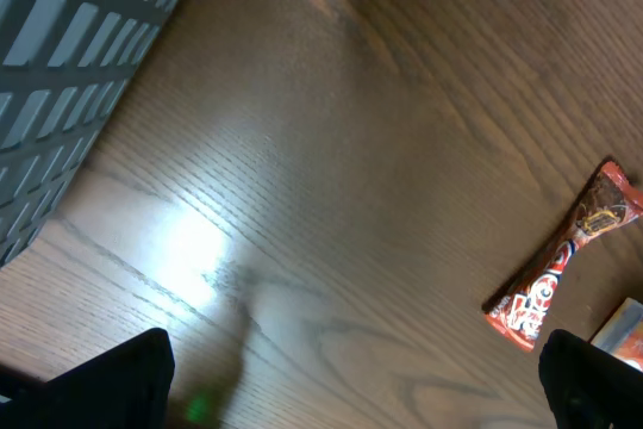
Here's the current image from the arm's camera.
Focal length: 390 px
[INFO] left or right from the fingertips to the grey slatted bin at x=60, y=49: Left
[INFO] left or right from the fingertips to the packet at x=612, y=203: Right
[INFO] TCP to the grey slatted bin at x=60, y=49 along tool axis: 93 mm
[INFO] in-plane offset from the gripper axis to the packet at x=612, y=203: 221 mm to the right, then 63 mm down
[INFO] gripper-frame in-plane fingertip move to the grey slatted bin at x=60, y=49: 115 mm to the left, then 65 mm up
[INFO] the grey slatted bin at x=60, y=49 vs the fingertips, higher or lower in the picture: Higher
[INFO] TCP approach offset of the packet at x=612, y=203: 229 mm
